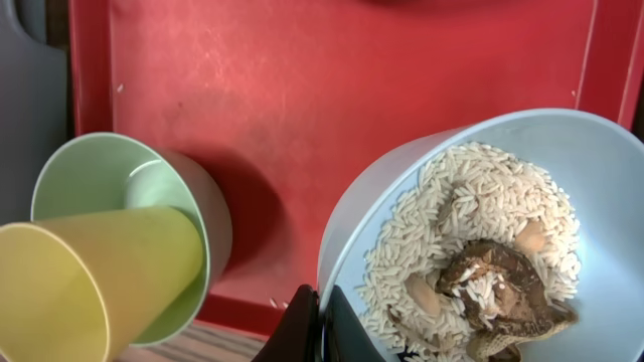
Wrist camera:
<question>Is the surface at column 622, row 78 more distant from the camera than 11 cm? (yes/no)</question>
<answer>Yes</answer>
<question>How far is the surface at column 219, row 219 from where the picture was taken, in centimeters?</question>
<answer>Approximately 18.1 cm.</answer>
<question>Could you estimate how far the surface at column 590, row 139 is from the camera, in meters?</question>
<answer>Around 0.097 m.</answer>
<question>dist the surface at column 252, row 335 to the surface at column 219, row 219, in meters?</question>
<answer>Best guess: 0.077 m.</answer>
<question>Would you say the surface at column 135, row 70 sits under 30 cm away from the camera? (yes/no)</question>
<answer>Yes</answer>
